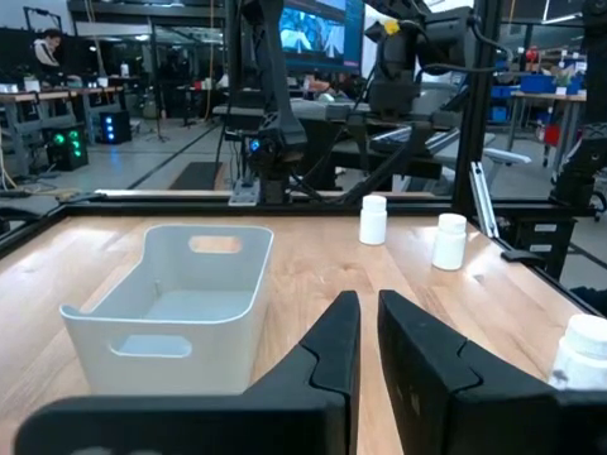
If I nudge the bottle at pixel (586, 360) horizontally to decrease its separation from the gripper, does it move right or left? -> Left.
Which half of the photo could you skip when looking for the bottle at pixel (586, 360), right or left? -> Left.
